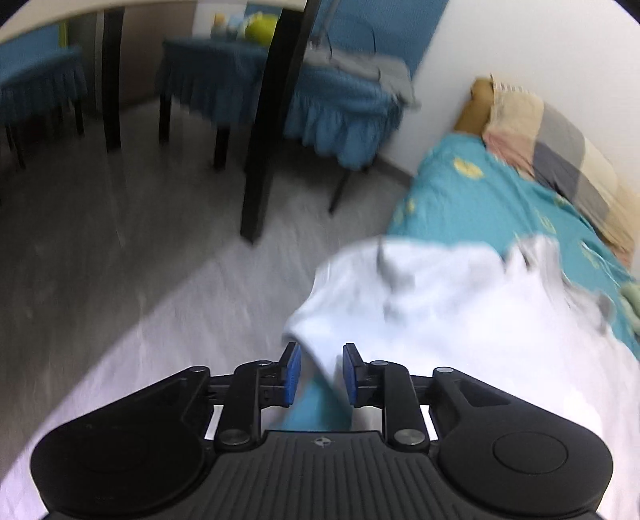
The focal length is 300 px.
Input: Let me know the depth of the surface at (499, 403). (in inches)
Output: Roughly 2.8 inches
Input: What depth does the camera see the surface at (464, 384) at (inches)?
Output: Roughly 3.3 inches
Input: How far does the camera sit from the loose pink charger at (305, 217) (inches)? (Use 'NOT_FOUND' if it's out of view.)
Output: NOT_FOUND
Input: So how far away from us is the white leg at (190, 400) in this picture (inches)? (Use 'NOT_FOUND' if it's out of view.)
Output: NOT_FOUND
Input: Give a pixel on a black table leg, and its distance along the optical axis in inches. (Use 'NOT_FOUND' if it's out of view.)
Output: (268, 132), 23.2 inches
